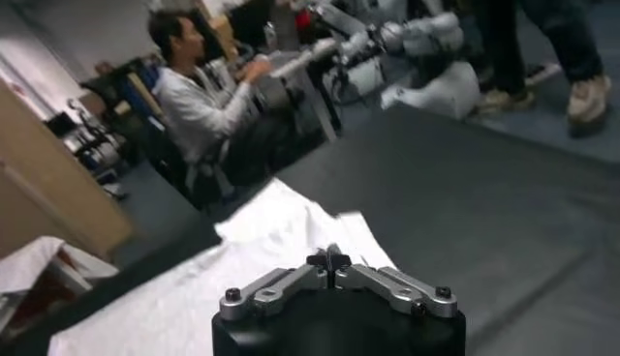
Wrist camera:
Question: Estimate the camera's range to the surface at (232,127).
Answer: I'd estimate 1.539 m.

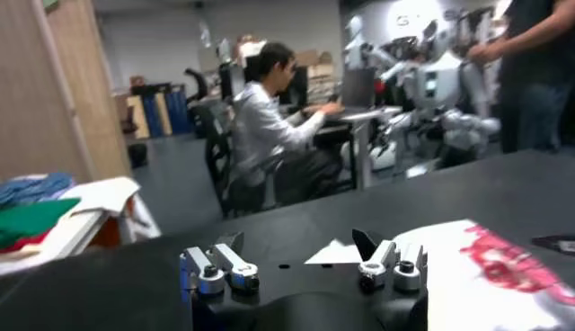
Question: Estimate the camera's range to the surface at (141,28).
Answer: I'd estimate 5.743 m.

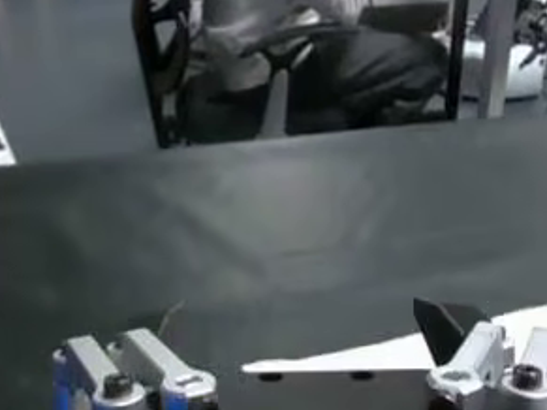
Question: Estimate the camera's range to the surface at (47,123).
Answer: I'd estimate 2.695 m.

